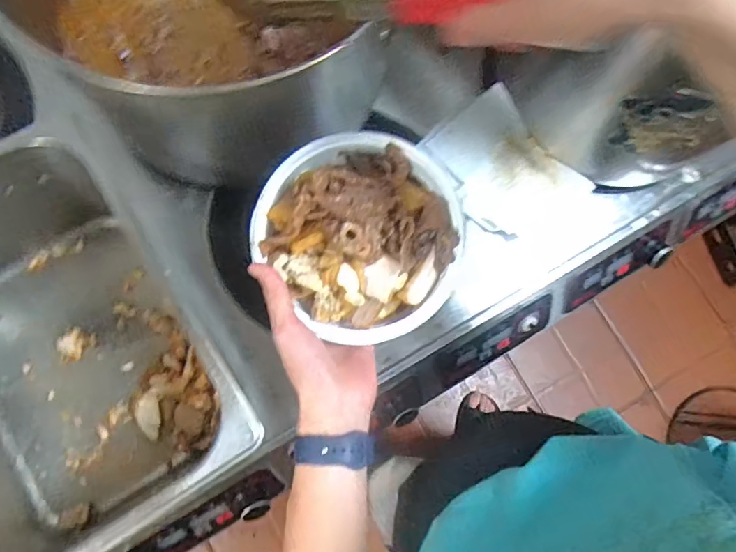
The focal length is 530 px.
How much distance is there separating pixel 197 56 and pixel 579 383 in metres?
1.296

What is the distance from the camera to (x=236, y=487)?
54.9 centimetres

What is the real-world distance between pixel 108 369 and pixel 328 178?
32.2 centimetres

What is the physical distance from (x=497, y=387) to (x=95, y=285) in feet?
3.653

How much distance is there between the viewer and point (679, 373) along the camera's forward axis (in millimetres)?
1462

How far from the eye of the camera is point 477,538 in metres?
0.354

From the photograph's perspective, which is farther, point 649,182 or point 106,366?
point 649,182

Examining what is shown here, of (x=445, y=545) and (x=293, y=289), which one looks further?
(x=293, y=289)

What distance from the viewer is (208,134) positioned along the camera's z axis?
0.521m

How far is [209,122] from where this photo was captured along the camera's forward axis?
0.515 metres

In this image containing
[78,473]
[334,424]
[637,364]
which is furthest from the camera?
[637,364]

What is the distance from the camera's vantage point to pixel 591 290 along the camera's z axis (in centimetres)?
63.5

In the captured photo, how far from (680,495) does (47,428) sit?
1.804ft

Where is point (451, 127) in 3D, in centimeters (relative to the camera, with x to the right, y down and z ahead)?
(9.7, -17.4, 61.8)

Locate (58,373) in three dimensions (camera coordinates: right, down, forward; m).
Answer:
(-0.318, 0.100, 0.543)

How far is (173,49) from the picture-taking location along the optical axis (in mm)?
537

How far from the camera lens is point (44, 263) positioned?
0.561 m

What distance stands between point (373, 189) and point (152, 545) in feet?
1.391

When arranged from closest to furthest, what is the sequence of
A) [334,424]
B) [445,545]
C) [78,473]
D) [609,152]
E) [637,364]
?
[445,545]
[334,424]
[78,473]
[609,152]
[637,364]

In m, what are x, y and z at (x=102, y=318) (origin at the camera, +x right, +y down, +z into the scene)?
(-0.278, 0.045, 0.554)

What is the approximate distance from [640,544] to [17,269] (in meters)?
0.608

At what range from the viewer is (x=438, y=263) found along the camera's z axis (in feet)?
1.431
